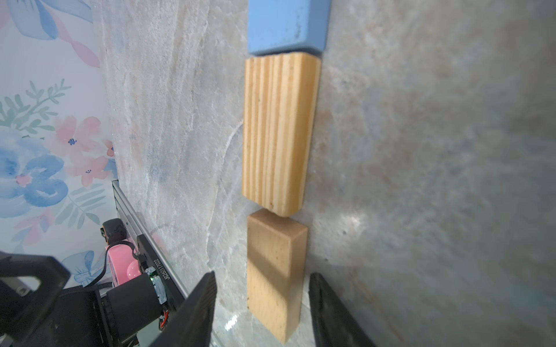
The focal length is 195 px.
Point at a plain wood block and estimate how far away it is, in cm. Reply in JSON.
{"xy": [276, 277], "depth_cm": 9.6}
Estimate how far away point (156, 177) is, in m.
0.235
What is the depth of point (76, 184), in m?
0.429
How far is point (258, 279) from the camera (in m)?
0.106
